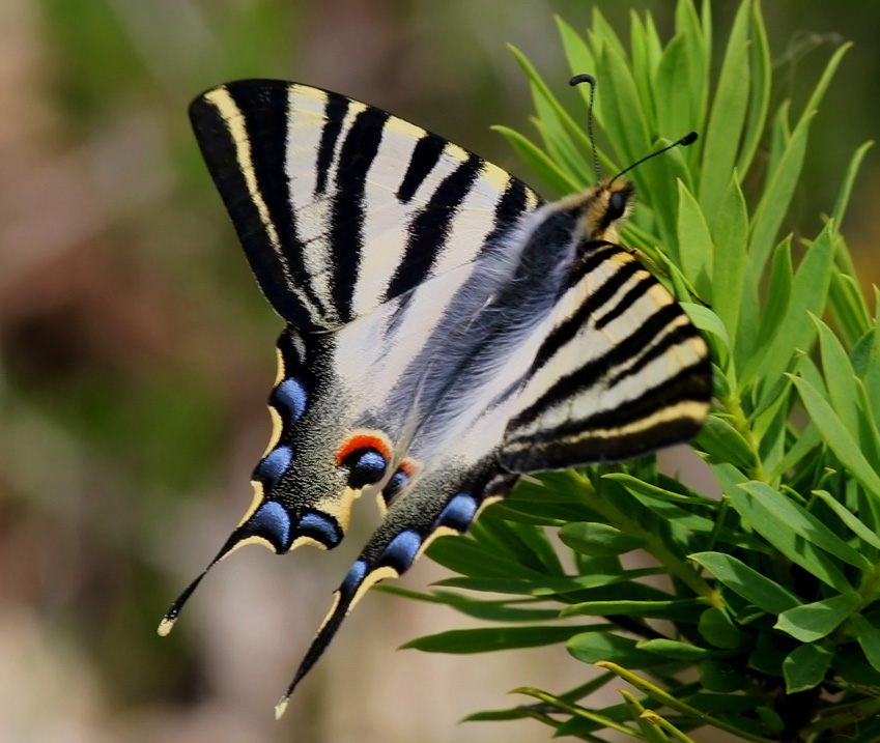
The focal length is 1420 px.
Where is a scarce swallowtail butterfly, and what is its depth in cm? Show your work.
Position in the image: (429, 329)
Endpoints: (191, 106), (585, 463)
Span in pixels = √((585 - 191)² + (463 - 106)²) = 532 px
Actual span ≈ 5.4 cm
Depth = focal length · actual span / span in pixels = 1420 · 5.4 / 532 = 14.4 cm
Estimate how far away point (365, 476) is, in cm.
14.0
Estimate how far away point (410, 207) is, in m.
0.15
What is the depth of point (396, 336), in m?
0.15
